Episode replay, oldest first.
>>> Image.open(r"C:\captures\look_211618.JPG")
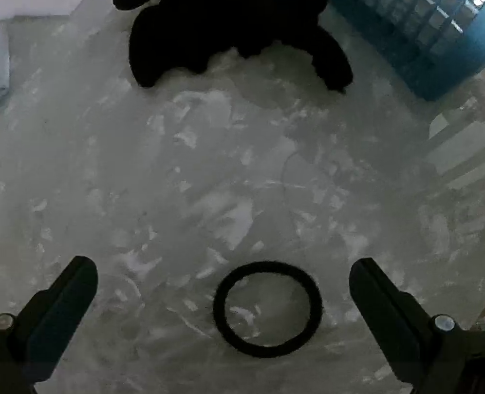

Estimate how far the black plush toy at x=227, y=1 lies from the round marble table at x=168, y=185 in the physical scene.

10.4 centimetres

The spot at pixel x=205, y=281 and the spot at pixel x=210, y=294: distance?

0.5 centimetres

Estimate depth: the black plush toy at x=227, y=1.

13.7 centimetres

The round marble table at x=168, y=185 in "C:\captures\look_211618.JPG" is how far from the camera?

13.3 centimetres

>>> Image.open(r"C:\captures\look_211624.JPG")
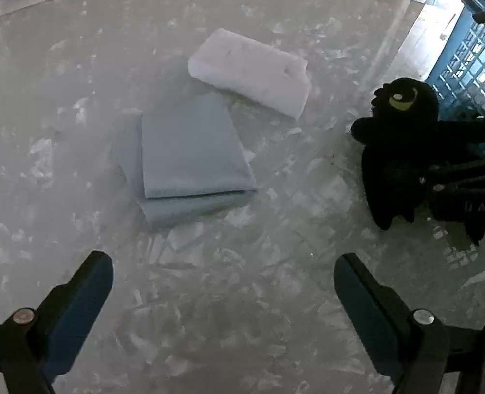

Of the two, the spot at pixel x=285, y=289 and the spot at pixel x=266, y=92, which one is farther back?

The spot at pixel x=266, y=92

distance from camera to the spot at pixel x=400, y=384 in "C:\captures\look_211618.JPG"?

11.8 centimetres

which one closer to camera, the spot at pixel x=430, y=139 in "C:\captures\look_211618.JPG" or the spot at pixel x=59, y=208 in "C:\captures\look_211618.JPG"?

The spot at pixel x=59, y=208 in "C:\captures\look_211618.JPG"

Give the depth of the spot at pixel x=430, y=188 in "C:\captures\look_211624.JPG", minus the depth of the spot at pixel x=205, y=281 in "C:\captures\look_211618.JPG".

3.6 centimetres

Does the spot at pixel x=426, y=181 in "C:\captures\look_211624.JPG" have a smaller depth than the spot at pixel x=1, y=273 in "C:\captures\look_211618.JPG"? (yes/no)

No

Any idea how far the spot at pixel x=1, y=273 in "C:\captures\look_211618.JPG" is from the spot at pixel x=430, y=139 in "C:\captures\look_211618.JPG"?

25.5 centimetres

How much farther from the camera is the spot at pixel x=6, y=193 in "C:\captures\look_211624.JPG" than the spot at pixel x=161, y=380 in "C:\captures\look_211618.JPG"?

5.2 centimetres

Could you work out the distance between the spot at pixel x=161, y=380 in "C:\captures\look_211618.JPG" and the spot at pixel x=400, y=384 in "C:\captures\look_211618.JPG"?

11.9 centimetres

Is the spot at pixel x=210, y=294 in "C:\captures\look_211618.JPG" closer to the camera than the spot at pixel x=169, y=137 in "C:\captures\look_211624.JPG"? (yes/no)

Yes

